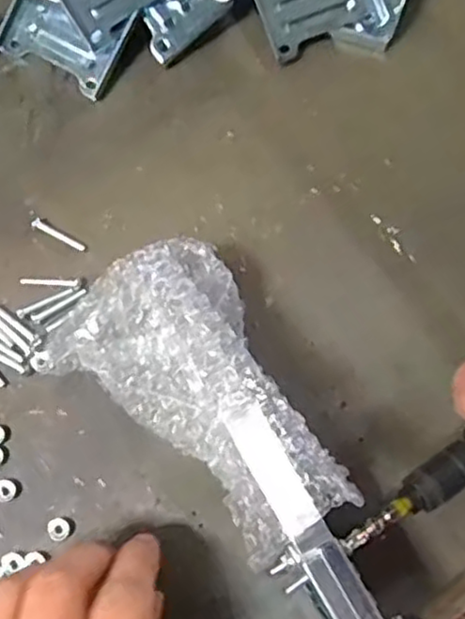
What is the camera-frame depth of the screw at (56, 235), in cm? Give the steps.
Edges: (31, 220), (87, 249)
Physical size across the view ≈ 3.0 cm
Size in the image = sqrt((87 - 31)^2 + (249 - 220)^2) = 63 px
Focal length ≈ 680 px
Distance from the camera = focal length * physical size / size in the image = 680 * 3.0 / 63 = 32.4 cm
